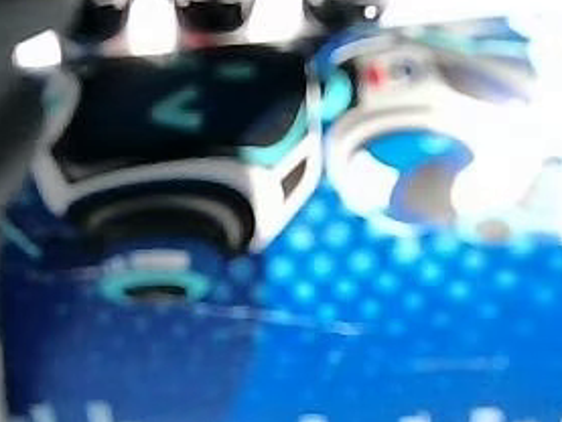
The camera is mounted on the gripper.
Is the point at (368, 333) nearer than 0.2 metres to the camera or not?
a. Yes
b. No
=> a.
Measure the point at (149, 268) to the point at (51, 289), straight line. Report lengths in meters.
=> 0.016 metres
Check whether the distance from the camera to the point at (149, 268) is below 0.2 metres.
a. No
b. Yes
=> b.
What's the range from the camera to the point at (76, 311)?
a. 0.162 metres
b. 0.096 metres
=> b.
